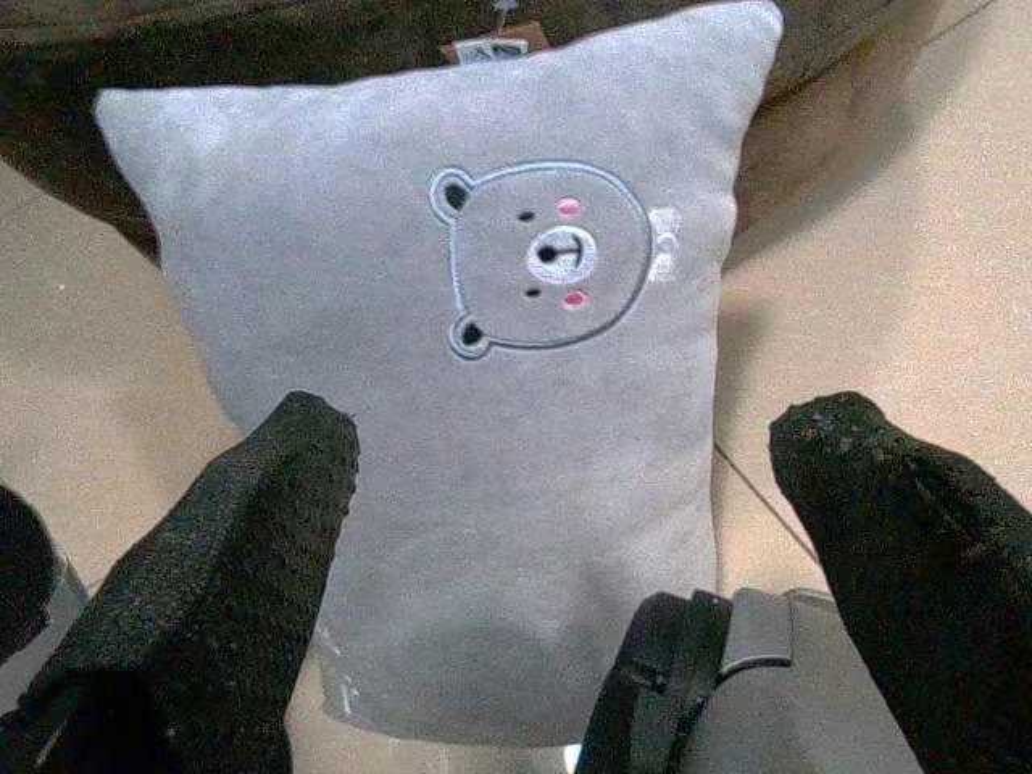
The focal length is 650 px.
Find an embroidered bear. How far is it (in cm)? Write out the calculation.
Position in the image: (550, 234)
Edge pixels: (451, 265), (652, 238)
Span in pixels = sqrt((652 - 451)^2 + (265 - 238)^2) = 203 px
Physical span: about 7.7 cm
Distance = focal length * physical span / span in pixels = 650 * 7.7 / 203 = 24.7 cm
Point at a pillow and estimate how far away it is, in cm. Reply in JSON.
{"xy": [471, 253], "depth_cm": 22.7}
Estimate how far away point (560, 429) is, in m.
0.276
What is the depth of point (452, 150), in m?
0.226
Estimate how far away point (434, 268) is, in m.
0.227
